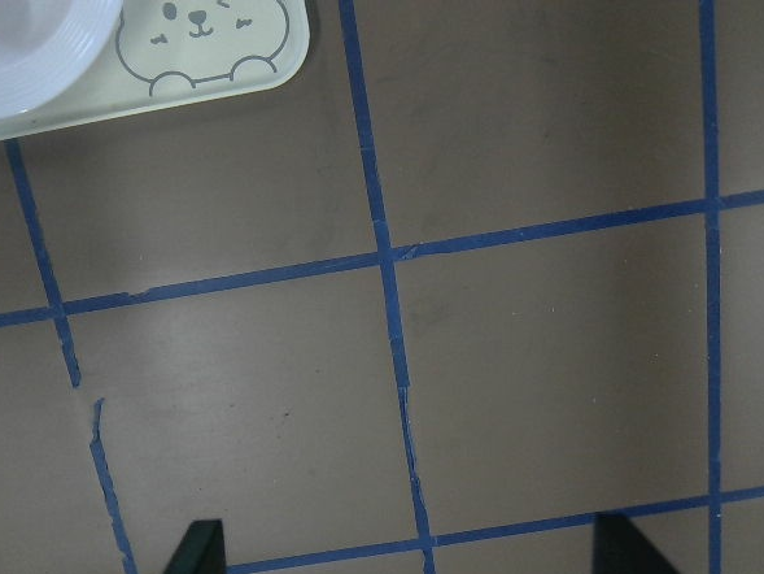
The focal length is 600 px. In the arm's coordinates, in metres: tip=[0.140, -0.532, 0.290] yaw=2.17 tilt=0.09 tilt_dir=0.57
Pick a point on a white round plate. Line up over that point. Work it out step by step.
White round plate: at (12, 52)
Spot straight below the gripper: (377, 318)
Gap right in the picture: about -0.240 m
Gap up in the picture: about 0.188 m
Picture right, in the arm's axes = (cos(yaw), sin(yaw)) = (cos(2.17), sin(2.17)) = (-0.564, 0.826)
Picture up, in the arm's axes = (-sin(yaw), cos(yaw)) = (-0.826, -0.564)
Move = gap right * picture right + gap up * picture up = -0.240 * (-0.564, 0.826) + 0.188 * (-0.826, -0.564) = (-0.020, -0.304) m
New position = tip + move = (0.140, -0.532) + (-0.020, -0.304) = (0.120, -0.836) m
Distance to move = sqrt((-0.020)^2 + (-0.304)^2) = 0.305 m
Lined up already (within 0.02 m)? 0.305 >= 0.02, so no
